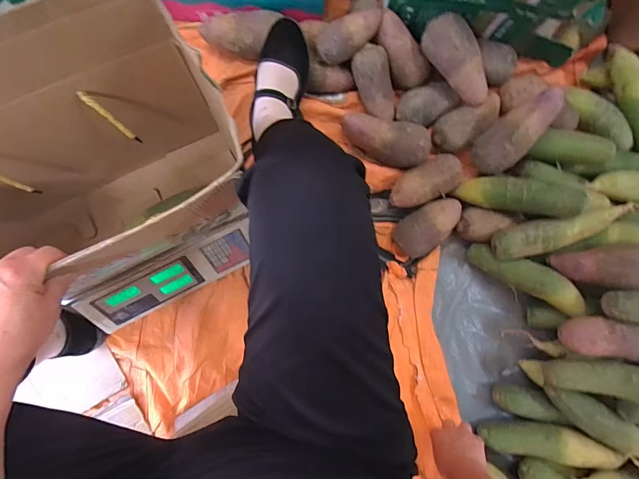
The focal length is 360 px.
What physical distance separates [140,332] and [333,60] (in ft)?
1.993

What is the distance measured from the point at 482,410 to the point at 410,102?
60.1cm

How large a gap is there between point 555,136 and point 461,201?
8.06 inches

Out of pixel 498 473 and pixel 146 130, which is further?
pixel 498 473

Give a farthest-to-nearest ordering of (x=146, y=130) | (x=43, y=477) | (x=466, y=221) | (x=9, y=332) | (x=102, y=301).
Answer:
(x=466, y=221)
(x=102, y=301)
(x=146, y=130)
(x=43, y=477)
(x=9, y=332)

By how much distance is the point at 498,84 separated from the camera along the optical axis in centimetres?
72.3

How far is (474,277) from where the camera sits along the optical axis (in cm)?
73.1

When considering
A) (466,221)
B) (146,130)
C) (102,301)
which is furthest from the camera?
(466,221)

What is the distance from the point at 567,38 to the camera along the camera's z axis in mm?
730

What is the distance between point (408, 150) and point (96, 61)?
486mm

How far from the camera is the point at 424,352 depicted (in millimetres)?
698

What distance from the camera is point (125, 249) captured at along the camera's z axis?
0.354m

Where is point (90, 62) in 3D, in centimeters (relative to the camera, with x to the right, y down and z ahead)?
(-21.1, -16.2, 32.6)

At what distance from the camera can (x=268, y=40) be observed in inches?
24.97

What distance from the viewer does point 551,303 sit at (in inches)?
25.69

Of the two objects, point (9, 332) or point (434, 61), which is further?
point (434, 61)

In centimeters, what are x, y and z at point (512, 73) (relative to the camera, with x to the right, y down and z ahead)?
(36.4, -31.5, 70.9)

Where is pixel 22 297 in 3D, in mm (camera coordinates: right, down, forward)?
(-248, 49, 289)

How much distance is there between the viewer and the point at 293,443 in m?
0.340

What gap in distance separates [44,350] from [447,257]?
2.364 ft

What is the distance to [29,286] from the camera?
295 mm

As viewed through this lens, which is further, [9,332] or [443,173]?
[443,173]

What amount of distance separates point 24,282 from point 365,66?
59.7 centimetres
